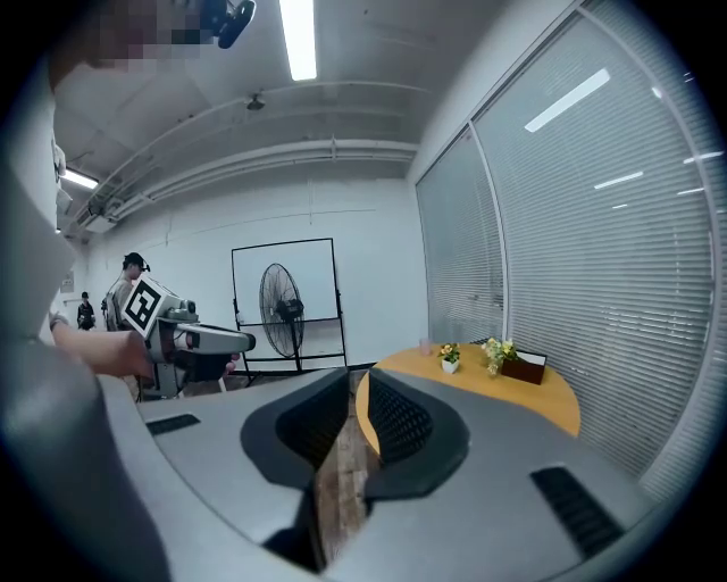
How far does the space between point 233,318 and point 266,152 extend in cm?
218.6

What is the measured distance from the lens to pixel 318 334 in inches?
83.80

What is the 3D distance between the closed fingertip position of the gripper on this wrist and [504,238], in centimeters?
129.8

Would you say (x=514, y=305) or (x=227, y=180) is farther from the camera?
(x=227, y=180)

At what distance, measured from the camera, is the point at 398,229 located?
229.2 cm

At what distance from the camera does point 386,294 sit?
228.5 cm

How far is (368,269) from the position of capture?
7.416ft

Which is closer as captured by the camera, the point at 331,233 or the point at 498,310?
the point at 498,310

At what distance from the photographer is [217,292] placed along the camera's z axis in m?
2.027

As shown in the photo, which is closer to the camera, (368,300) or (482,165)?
(482,165)

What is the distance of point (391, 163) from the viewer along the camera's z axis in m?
2.296

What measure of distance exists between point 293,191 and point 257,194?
555 millimetres

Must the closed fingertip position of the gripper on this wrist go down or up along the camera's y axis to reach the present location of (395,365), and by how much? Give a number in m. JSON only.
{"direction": "down", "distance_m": 0.418}

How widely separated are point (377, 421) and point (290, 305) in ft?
5.037

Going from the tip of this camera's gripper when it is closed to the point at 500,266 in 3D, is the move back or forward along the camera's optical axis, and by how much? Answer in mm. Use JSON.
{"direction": "forward", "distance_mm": 893}

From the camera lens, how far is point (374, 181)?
7.436 ft

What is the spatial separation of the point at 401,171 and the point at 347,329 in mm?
2471

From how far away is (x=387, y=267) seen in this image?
2283 mm

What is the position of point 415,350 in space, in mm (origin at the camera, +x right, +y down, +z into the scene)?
(363, 443, 1131)

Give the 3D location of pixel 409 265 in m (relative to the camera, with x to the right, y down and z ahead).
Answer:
(0.638, -0.299, 2.307)

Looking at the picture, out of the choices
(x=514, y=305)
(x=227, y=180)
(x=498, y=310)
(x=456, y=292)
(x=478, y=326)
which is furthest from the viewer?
(x=227, y=180)

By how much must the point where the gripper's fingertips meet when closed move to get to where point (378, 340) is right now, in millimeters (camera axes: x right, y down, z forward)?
(223, 678, 2186)

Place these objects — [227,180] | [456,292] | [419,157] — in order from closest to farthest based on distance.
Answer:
[456,292] → [419,157] → [227,180]

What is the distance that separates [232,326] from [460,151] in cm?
331.9

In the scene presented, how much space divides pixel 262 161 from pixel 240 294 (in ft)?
5.439

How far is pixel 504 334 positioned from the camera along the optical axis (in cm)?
96.3

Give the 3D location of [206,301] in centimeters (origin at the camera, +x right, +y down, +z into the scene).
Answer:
(-229.6, 21.4, 199.8)
